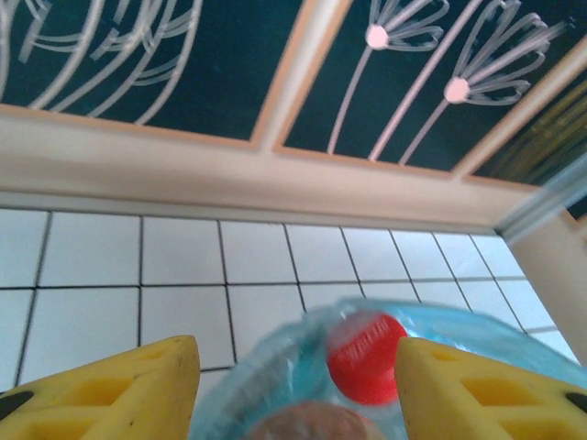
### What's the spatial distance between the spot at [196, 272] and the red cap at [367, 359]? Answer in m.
~0.357 metres

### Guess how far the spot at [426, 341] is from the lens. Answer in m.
~0.085 metres

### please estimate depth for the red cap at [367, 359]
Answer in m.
~0.120 metres

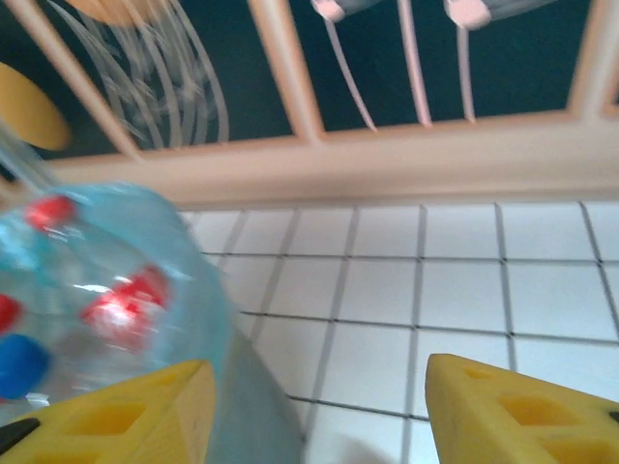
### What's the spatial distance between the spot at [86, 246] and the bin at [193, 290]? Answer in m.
~0.126 metres

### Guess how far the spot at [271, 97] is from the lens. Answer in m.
~0.536 metres

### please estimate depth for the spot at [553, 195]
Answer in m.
~0.518 metres

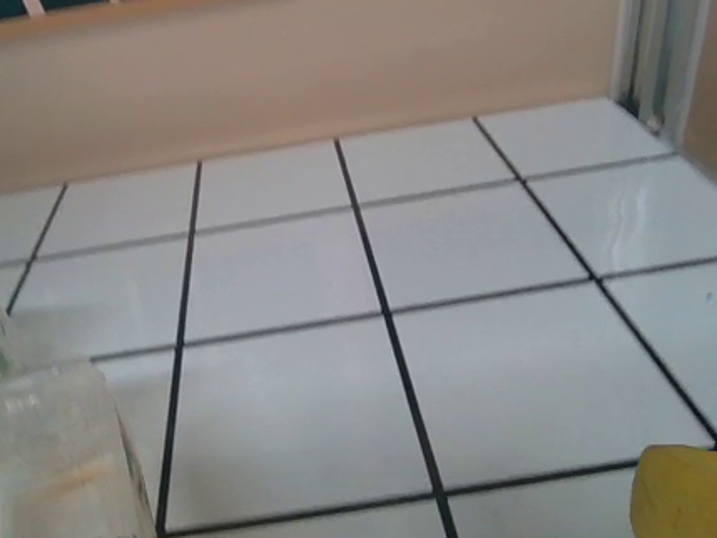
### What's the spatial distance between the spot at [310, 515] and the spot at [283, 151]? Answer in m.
~0.294 metres

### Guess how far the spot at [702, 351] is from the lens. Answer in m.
~0.281 metres

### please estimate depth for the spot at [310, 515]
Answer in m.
~0.235 metres

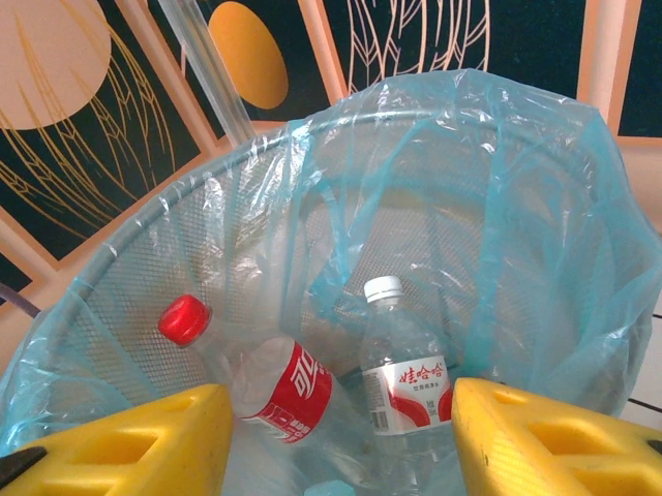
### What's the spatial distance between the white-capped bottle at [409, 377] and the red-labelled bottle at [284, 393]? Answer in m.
~0.092 metres

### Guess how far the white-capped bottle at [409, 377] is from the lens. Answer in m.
~0.301 metres

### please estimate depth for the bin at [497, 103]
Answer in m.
~0.204 metres

